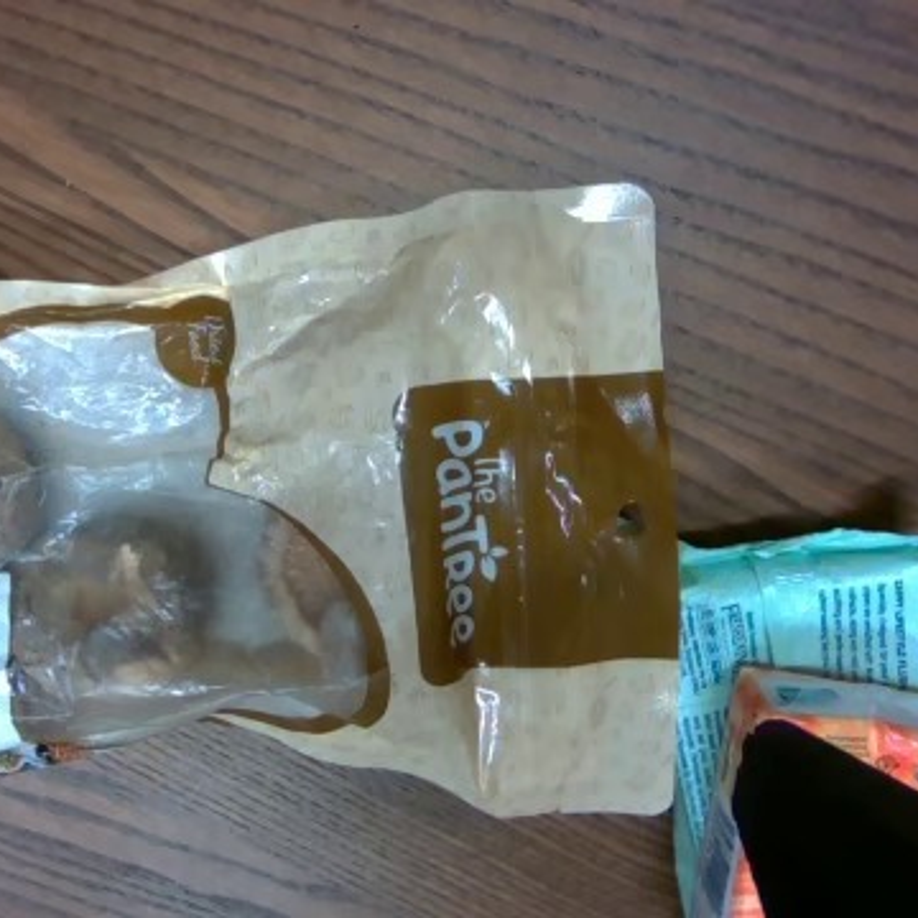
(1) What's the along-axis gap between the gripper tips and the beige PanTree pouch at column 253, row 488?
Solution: 10.6 centimetres
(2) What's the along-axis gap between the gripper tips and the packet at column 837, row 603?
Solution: 8.3 centimetres
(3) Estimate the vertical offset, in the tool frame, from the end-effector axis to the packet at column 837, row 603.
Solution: 3.6 centimetres down
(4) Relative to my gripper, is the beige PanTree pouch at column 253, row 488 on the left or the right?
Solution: left
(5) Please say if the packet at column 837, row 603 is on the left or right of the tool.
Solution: right
